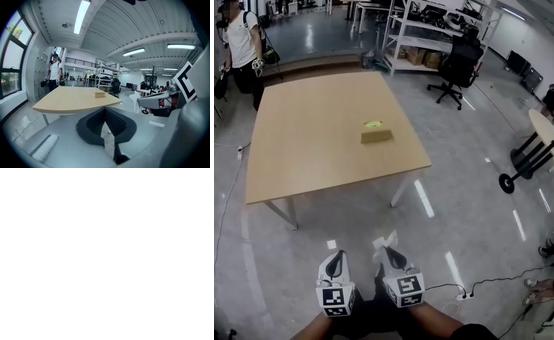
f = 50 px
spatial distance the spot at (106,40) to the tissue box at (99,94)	244 centimeters.
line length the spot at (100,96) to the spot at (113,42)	251 centimeters.
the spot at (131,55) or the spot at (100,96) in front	The spot at (100,96).
